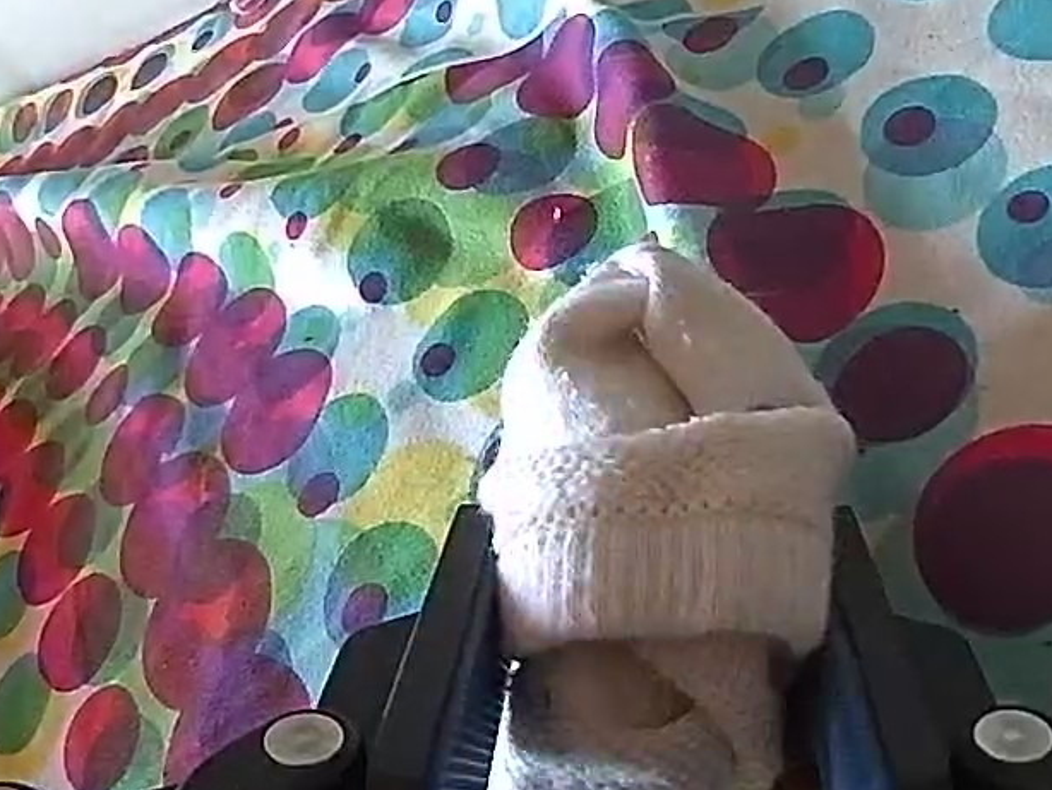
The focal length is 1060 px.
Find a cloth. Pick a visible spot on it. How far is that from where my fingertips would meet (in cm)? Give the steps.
Where the fingertips would meet: at (654, 560), depth ≈ 12.9 cm
Cloth: at (672, 454), depth ≈ 10.2 cm
Ahead = object depth − fingertip depth = 10.2 − 12.9 = -2.7 cm
Right of the fingertips ≈ 0.1 cm
Down from the fingertips ≈ -1.8 cm
Distance = √(ahead² + right² + down²) = √((-2.7)² + 0.1² + (-1.8)²) = 3.2 cm
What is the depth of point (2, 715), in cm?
18.5
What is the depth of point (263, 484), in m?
0.194
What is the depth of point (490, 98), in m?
0.242
